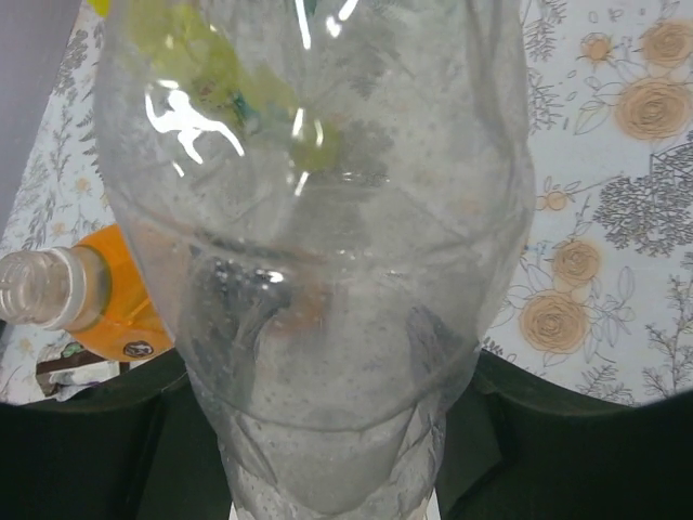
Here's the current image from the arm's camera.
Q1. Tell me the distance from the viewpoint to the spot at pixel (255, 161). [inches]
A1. 15.0 inches.

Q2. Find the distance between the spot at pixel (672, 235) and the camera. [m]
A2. 0.253 meters.

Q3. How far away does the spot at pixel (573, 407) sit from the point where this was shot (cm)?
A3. 6.5 centimeters.

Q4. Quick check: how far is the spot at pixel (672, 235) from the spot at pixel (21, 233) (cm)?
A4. 63.2 centimeters.

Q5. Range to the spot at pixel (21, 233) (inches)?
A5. 19.7 inches.

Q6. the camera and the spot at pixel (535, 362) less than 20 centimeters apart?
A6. No.

